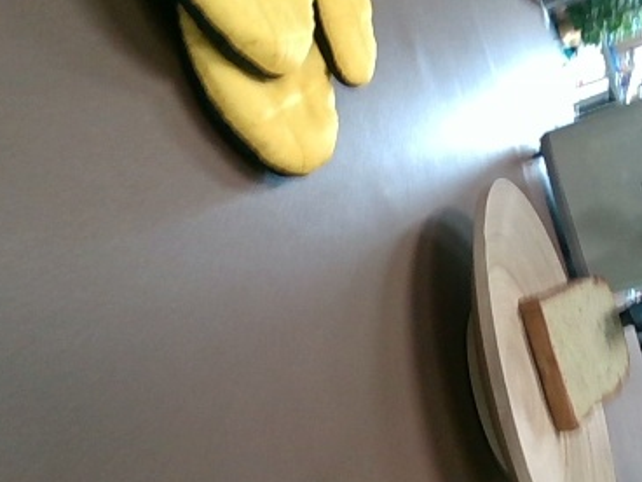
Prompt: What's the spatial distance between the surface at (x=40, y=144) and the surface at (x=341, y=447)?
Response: 0.161 metres

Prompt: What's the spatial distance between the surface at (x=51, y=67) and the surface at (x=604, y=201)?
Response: 0.774 metres

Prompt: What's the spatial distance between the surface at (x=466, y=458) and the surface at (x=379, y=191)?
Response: 0.167 metres

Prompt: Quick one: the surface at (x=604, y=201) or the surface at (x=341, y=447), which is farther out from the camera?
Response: the surface at (x=604, y=201)

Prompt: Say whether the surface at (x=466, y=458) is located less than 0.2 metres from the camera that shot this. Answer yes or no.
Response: no

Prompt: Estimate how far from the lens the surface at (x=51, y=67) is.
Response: 0.210 metres

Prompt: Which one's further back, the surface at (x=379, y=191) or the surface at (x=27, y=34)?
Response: the surface at (x=379, y=191)

